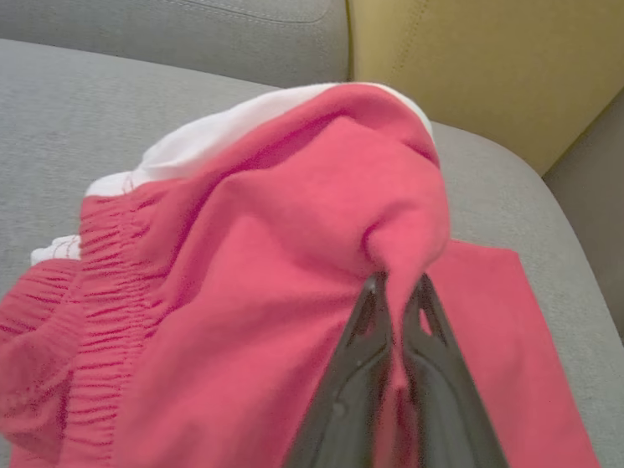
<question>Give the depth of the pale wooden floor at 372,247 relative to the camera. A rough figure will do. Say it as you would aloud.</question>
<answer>not in view</answer>
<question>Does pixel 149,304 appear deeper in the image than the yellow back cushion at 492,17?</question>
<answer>no</answer>
